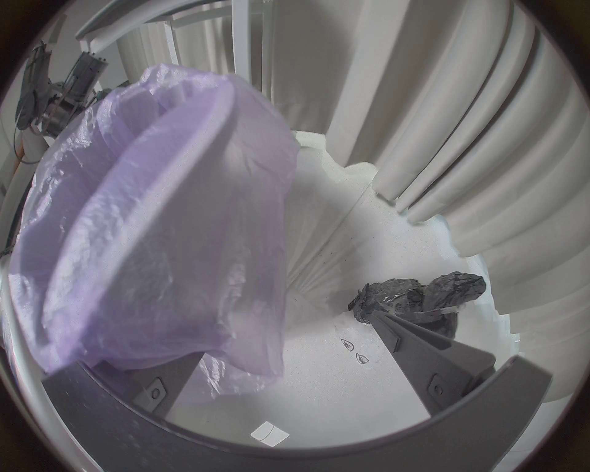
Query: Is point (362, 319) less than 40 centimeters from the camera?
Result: Yes
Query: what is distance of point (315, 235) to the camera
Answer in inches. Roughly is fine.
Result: Approx. 12 inches
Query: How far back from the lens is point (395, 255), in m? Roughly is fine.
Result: Approx. 0.30 meters
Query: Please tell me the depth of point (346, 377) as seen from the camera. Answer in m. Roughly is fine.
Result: Approx. 0.20 meters
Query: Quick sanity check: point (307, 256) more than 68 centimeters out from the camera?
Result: No
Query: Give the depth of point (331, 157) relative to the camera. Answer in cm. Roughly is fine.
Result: Approx. 39 centimeters
